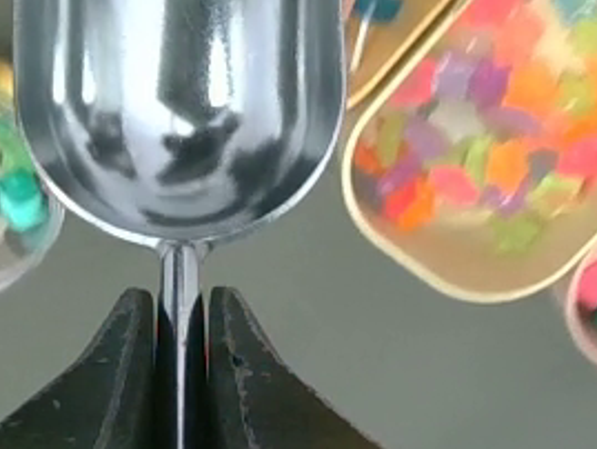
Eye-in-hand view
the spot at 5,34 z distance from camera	33 cm
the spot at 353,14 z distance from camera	33 cm
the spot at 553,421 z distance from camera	43 cm
